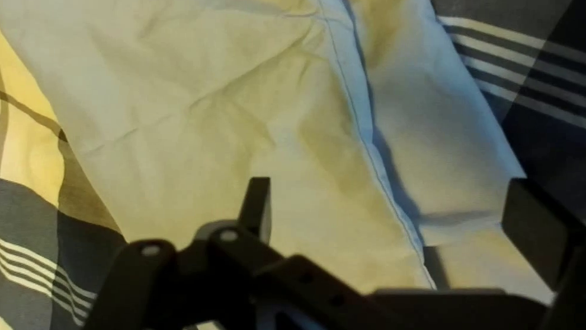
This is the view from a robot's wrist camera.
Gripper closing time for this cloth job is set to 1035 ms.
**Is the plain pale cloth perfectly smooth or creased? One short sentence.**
It's creased, with visible wrinkles across its surface.

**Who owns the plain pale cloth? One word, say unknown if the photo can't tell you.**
Unknown

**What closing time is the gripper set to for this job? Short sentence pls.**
The gripper closing time is set to 1035 ms.

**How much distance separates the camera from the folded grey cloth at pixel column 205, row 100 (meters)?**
0.292 metres.

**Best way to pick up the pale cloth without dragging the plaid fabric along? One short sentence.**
Pinch only a raised edge of the pale cloth and lift slowly, keeping the jaws clear of the plaid layer.

